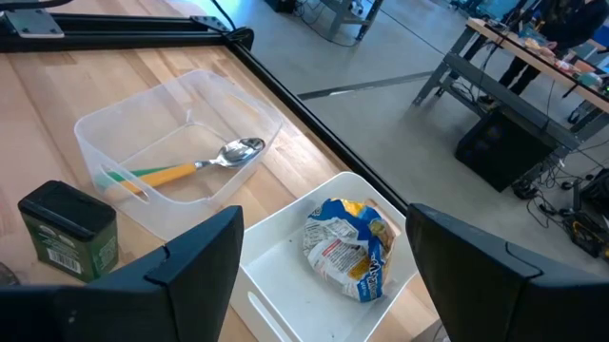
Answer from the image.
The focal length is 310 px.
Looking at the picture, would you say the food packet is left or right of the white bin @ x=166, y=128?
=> right
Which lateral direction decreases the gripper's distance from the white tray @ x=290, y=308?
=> left
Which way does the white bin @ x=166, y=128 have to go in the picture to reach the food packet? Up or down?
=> down
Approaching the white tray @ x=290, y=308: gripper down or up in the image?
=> down
